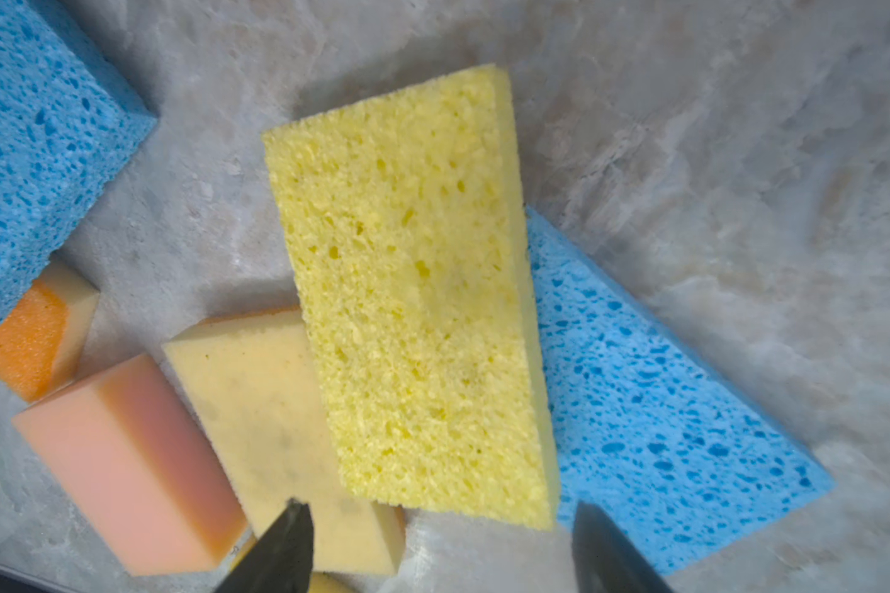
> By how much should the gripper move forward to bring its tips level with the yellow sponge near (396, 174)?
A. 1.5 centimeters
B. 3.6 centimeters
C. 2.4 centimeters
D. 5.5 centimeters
D
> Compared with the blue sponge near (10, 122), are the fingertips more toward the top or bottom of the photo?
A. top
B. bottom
B
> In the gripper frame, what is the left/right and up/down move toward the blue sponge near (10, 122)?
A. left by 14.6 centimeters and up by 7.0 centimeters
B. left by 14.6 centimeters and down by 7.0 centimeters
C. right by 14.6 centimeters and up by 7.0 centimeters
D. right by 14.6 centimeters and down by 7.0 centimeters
A
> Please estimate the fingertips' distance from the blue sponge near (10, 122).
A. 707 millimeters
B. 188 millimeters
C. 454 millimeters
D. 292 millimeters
B
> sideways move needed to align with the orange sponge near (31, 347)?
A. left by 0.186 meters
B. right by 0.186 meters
A
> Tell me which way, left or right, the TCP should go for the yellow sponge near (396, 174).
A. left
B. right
A
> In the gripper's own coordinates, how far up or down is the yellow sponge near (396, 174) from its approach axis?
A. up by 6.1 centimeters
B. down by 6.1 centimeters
A
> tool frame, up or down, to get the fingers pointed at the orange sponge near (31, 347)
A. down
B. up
A
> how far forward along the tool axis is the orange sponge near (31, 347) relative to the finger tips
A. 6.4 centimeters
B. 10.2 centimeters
B
